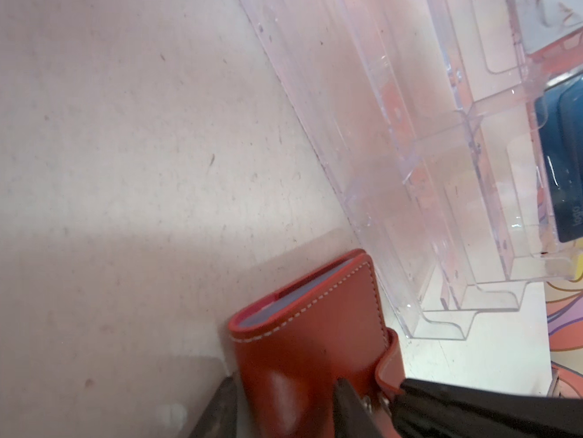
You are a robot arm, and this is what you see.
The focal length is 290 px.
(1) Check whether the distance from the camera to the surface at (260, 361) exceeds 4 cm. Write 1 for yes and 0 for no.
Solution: 1
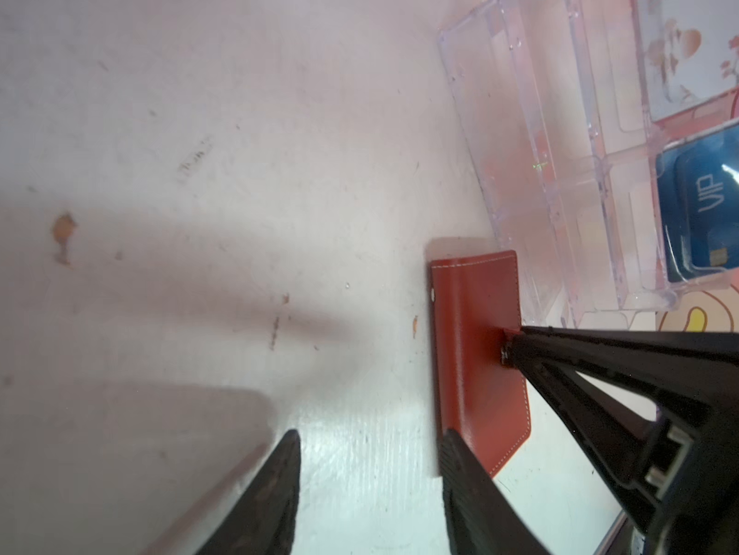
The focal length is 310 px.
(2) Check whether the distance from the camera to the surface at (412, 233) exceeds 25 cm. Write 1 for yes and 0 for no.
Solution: 0
